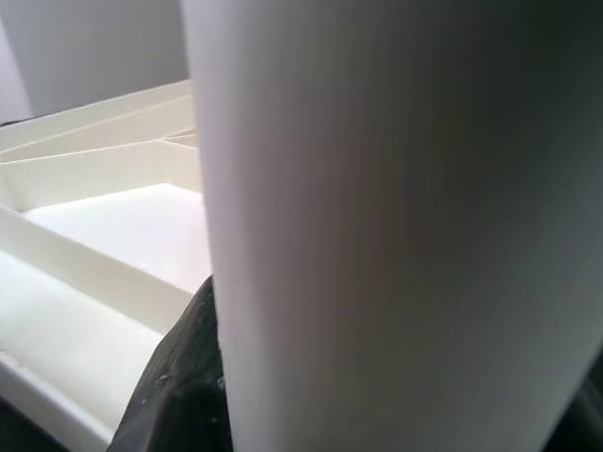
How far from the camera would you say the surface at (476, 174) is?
1.8 inches
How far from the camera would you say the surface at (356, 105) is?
1.8 inches
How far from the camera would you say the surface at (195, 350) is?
2.5 inches
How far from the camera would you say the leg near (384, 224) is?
2.0 inches
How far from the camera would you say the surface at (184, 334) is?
2.6 inches
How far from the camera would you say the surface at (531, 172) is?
1.8 inches
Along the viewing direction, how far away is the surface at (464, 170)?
1.8 inches
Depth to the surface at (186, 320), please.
2.8 inches
